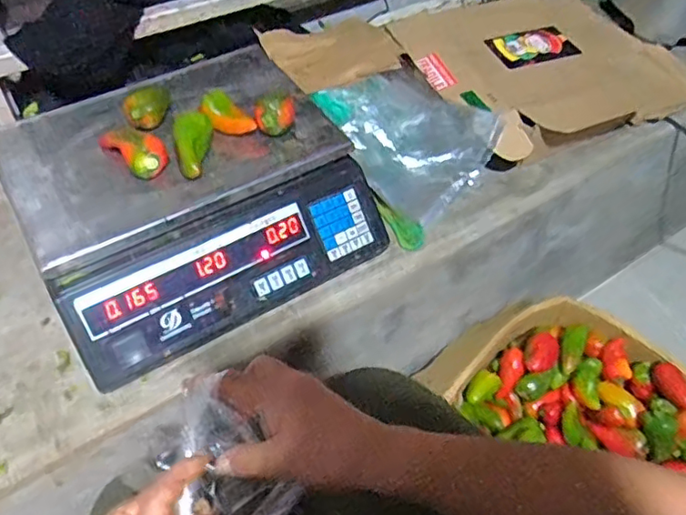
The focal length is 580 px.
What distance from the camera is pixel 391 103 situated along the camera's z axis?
780 millimetres

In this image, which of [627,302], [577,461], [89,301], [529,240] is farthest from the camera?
[627,302]

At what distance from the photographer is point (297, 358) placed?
2.108 feet

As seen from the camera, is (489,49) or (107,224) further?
(489,49)

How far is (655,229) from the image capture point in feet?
4.126

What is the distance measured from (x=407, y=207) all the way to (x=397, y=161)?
0.227 ft

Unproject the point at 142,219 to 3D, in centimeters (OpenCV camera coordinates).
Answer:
(-19.3, -3.6, 55.7)

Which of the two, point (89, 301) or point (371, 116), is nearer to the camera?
point (89, 301)

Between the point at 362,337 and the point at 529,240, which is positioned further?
the point at 529,240

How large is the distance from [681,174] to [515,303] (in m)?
0.434

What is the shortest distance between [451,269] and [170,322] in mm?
358

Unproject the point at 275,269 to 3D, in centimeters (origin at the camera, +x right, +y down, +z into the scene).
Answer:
(-7.1, 1.3, 61.0)

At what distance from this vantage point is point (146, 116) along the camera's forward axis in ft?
2.011

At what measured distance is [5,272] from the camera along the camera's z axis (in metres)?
0.650

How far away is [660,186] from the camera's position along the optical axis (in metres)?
1.082

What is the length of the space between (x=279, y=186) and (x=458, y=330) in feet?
1.414

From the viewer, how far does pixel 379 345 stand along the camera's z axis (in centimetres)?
76.2

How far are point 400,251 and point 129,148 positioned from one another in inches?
12.48

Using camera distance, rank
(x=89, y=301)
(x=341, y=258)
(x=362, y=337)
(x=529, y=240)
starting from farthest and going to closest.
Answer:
(x=529, y=240)
(x=362, y=337)
(x=341, y=258)
(x=89, y=301)

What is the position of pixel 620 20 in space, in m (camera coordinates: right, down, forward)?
(0.482, -0.411, 1.006)

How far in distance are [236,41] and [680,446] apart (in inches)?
31.84

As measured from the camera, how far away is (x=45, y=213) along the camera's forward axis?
55.0cm

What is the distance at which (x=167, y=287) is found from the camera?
563 mm
